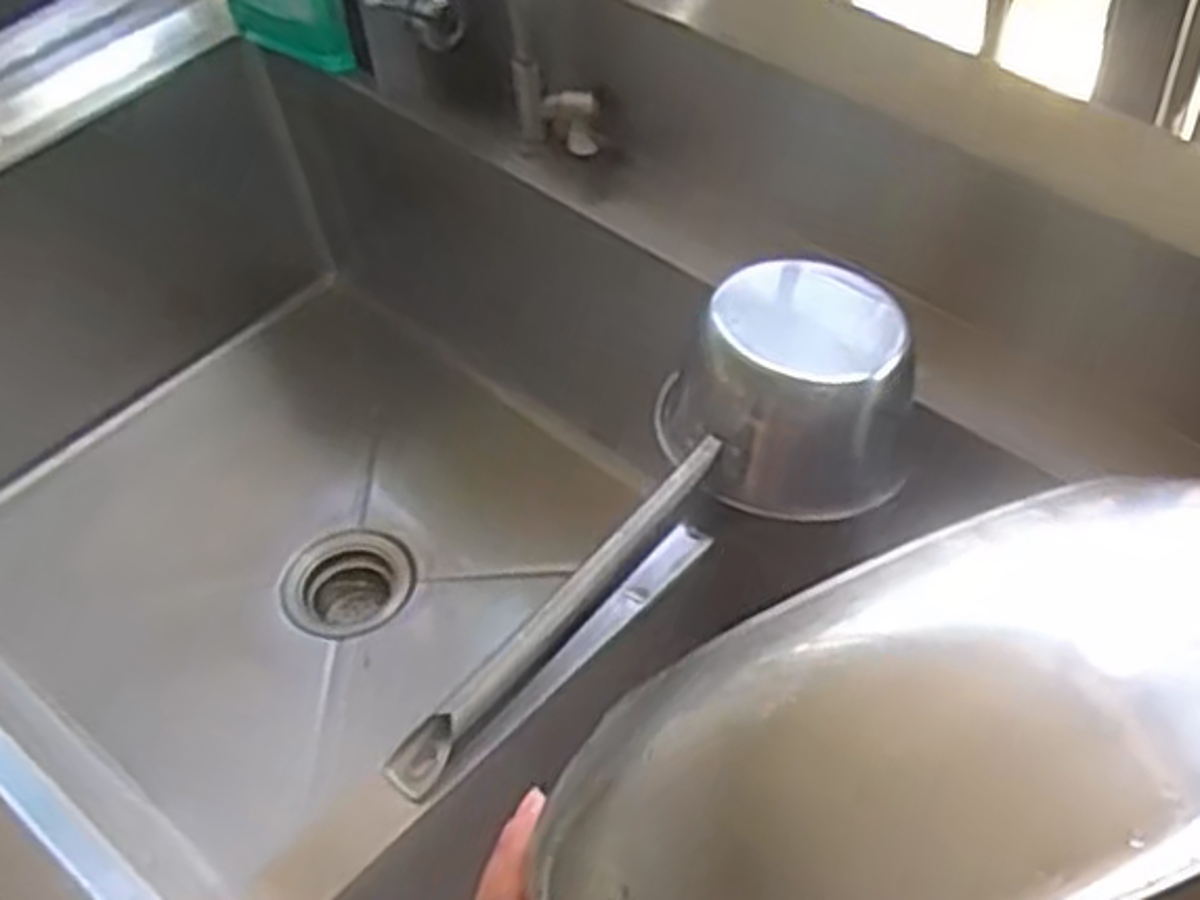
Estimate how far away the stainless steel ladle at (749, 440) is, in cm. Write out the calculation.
Endpoints: (800, 258), (420, 802)
Real size ≈ 38.5 cm
Size in pixels = √((800 − 420)² + (802 − 258)²) = 664 px
Focal length ≈ 1290 px
Distance = focal length × real size / size in pixels = 1290 × 38.5 / 664 = 74.8 cm
